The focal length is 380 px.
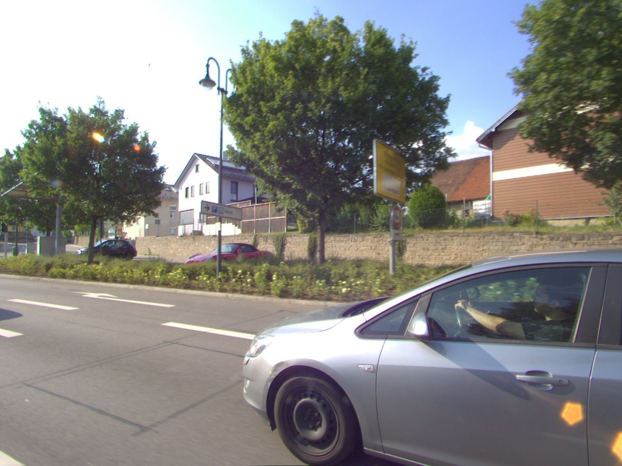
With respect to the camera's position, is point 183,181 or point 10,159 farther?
point 183,181

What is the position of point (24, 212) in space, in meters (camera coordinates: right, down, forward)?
(-19.05, -1.30, 24.46)

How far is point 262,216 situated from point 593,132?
2623 centimetres

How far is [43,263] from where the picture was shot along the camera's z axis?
17.3 meters

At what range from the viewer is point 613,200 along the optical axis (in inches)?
650

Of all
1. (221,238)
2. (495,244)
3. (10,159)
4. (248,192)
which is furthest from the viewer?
(248,192)

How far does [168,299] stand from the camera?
1011cm

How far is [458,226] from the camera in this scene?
22.8m

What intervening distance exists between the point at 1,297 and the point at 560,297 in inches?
509

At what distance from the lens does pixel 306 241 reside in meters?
26.1

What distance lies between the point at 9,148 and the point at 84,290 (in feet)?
58.9

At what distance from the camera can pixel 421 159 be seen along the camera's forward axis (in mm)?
11677

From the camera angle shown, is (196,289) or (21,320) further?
(196,289)

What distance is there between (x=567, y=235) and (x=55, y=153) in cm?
2204

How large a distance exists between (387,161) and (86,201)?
1329 cm

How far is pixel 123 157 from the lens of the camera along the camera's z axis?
53.9 feet

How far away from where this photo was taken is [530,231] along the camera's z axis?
678 inches

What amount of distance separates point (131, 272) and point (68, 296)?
133 inches

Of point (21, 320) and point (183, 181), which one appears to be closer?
point (21, 320)

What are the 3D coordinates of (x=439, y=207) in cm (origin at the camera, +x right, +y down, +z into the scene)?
(685, -128, 2093)

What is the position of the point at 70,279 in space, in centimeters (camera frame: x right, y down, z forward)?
(-934, 175, 1436)

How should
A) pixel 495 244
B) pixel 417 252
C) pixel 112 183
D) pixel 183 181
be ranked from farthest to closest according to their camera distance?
1. pixel 183 181
2. pixel 417 252
3. pixel 495 244
4. pixel 112 183

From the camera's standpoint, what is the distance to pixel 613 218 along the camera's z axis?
57.6 ft
